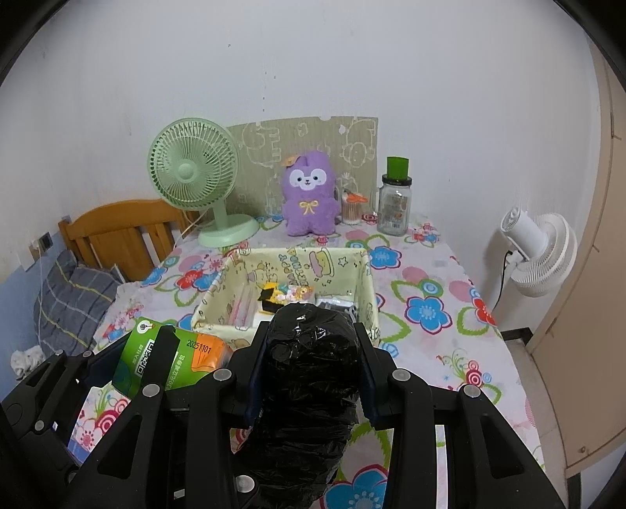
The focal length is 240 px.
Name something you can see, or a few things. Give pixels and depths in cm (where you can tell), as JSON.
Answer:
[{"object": "green lid", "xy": [397, 169], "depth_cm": 48.2}, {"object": "tissue pack", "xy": [176, 366], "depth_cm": 10.5}, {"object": "white fan", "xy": [544, 255]}, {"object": "cream fabric-lined basket", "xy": [219, 289], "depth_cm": 29.4}, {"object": "purple plush toy", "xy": [308, 195], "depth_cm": 55.3}, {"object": "green desk fan", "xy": [195, 176], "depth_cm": 42.9}]

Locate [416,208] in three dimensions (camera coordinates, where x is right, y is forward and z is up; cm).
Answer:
(31.8, 66.1, 18.0)

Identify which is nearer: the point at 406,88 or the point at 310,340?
the point at 310,340

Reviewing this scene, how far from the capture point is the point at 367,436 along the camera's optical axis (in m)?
0.21

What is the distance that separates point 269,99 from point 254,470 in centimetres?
70.0

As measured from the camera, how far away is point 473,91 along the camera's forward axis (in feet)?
1.40

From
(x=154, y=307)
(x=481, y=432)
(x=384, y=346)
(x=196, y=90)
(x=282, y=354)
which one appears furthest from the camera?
(x=196, y=90)

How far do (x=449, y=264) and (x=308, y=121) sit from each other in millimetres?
495

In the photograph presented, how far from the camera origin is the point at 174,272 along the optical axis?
1.619 feet

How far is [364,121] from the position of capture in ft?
1.77

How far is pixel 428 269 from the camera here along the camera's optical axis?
44.4 cm

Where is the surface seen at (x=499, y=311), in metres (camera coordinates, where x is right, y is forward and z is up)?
(0.910, 0.890, -0.206)

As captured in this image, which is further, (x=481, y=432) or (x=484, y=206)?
(x=484, y=206)

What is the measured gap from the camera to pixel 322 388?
0.09 metres

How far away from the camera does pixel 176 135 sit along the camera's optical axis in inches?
14.96

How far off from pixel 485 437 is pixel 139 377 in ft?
0.52

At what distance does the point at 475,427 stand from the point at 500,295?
80.8 cm

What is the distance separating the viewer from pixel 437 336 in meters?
0.31
